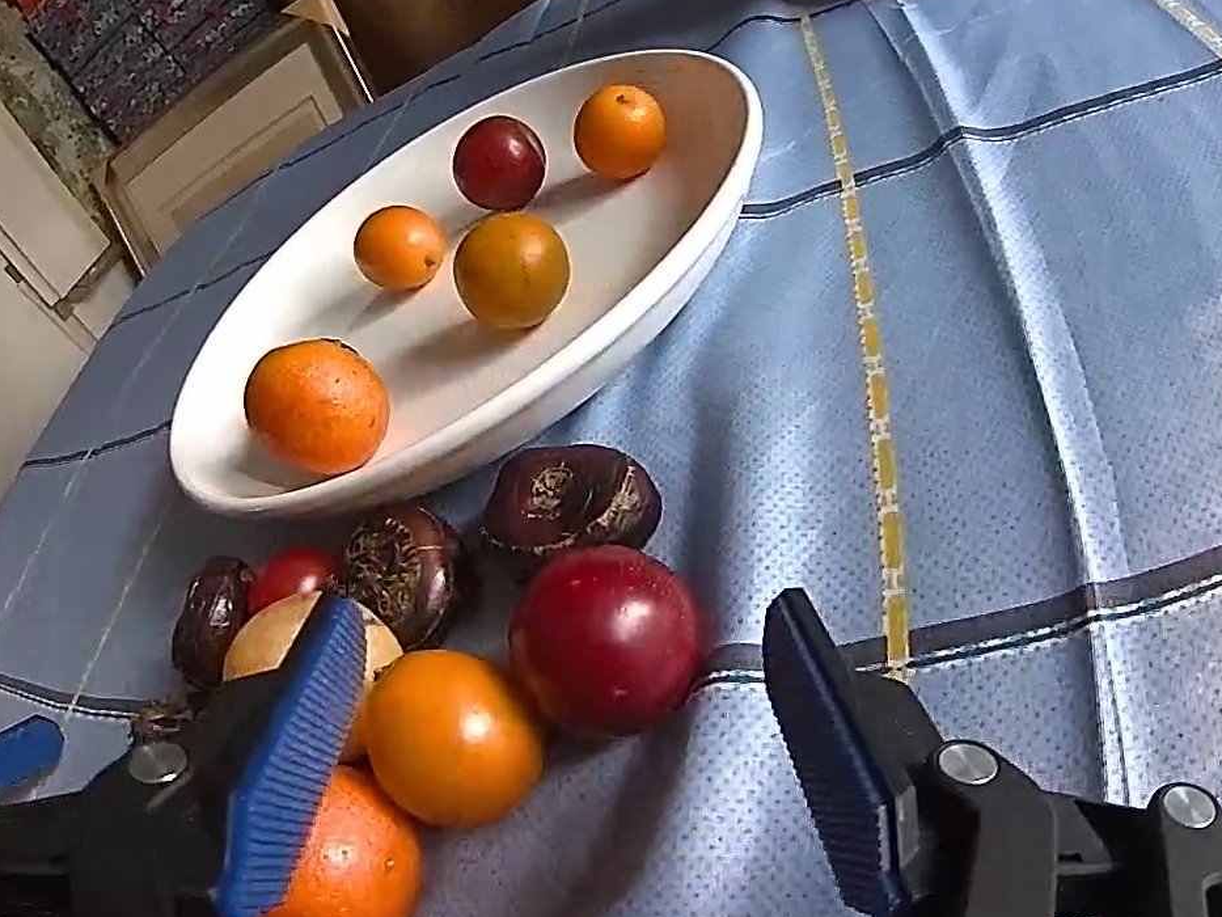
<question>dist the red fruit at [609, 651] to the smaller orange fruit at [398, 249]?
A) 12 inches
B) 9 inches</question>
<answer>B</answer>
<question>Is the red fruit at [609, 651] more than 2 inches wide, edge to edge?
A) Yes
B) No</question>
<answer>B</answer>
